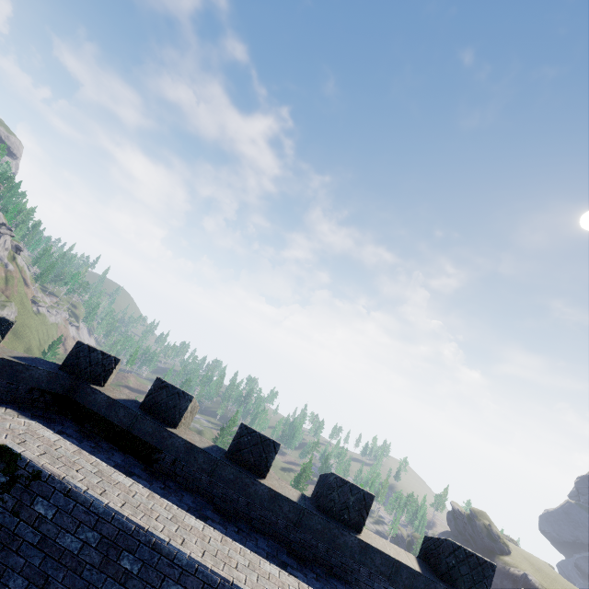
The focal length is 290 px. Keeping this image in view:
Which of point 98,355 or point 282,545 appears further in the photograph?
point 98,355

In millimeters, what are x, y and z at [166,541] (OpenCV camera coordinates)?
(-1941, 3736, 4453)

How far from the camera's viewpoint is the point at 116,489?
5016mm

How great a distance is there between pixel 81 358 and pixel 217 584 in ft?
24.6

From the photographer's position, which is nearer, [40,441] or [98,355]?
[40,441]

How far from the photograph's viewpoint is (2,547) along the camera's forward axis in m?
4.40

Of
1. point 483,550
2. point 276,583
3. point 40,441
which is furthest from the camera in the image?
point 483,550

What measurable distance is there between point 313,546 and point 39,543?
622 centimetres

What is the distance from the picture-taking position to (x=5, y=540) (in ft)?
14.5

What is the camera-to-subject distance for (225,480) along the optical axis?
8164 millimetres

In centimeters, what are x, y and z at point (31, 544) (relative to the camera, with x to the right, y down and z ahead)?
(-393, 374, 441)

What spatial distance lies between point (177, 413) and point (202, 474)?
1845 mm

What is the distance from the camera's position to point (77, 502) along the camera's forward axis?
4.55 meters

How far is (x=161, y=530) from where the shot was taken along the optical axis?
461 centimetres

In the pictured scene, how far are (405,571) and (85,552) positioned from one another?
761cm

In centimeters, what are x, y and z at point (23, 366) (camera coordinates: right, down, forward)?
(-736, 196, 800)

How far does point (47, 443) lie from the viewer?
17.3 feet

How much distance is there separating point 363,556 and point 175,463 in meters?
5.62

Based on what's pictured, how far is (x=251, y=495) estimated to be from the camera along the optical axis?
8.07 meters

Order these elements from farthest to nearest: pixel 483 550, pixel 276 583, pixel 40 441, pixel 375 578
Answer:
pixel 483 550
pixel 375 578
pixel 40 441
pixel 276 583

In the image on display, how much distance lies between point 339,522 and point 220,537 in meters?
4.45

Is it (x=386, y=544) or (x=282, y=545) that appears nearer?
(x=282, y=545)

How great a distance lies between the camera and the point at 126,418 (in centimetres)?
857
